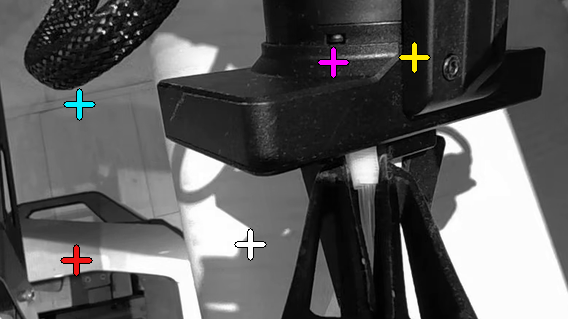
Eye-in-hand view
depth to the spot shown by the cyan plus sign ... 125.0 centimeters.
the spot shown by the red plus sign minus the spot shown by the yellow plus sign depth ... 70.4 centimeters.
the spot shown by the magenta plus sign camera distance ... 11.8 centimeters.
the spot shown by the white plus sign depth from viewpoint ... 27.5 centimeters.
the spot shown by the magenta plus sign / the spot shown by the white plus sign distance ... 17.7 centimeters.
